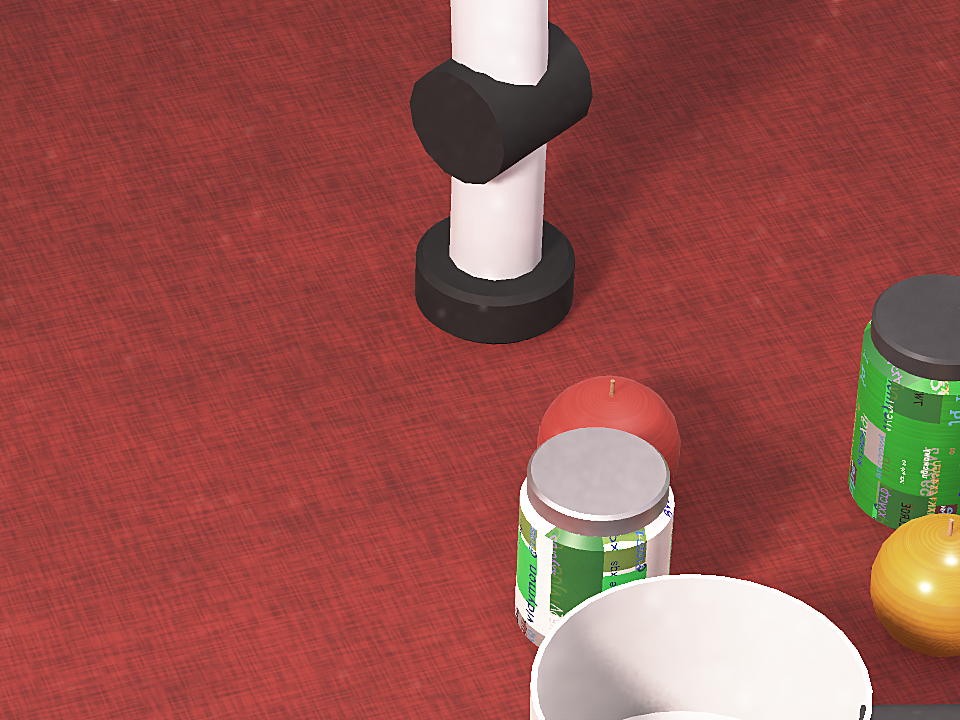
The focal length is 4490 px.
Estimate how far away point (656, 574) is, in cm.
235.2
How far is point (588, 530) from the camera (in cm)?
231.6
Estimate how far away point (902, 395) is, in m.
2.403
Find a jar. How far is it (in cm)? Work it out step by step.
Position in the image: (589, 522)
Edges: (518, 534), (671, 541)
Span in pixels = sqrt((671 - 518)^2 + (541 - 534)^2) = 153 px
Real span ≈ 8.1 cm
Distance = focal length * real span / span in pixels = 4490 * 8.1 / 153 = 237.7 cm
